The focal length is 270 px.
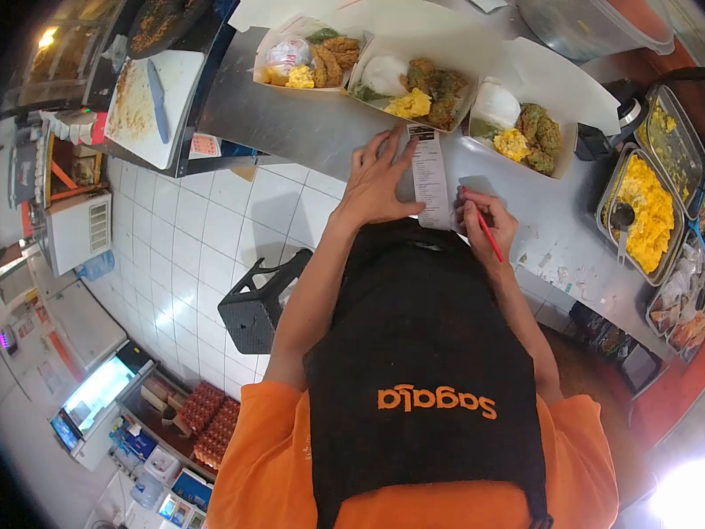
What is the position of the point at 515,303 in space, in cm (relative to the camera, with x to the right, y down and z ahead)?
(25.5, 6.2, 36.5)

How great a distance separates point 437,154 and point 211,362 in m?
2.431

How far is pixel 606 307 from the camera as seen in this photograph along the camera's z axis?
16.47 inches

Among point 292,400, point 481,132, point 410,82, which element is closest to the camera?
point 292,400

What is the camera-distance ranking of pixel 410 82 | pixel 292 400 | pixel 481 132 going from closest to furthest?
pixel 292 400
pixel 410 82
pixel 481 132

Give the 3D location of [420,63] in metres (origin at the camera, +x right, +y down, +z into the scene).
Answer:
(0.099, -0.319, 0.329)

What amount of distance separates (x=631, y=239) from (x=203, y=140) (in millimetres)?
1247

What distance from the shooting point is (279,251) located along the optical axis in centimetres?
150.7

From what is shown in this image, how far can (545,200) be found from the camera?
15.77 inches

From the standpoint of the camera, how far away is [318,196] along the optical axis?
1346 millimetres

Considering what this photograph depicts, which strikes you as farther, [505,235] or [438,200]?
[438,200]

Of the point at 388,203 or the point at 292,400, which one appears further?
the point at 388,203

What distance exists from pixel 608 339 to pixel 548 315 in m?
0.437

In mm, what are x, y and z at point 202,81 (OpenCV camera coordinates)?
(-354, -411, 438)

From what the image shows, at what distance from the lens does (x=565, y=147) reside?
13.31 inches

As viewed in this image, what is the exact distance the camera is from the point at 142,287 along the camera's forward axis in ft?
6.451

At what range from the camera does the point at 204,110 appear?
471 mm

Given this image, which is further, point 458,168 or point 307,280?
point 458,168

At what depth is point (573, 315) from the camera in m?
1.183

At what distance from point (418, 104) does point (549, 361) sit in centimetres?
45.1

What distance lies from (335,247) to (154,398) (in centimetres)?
307.3

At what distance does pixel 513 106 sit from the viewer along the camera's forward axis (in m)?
0.319

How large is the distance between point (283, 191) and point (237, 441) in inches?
51.66
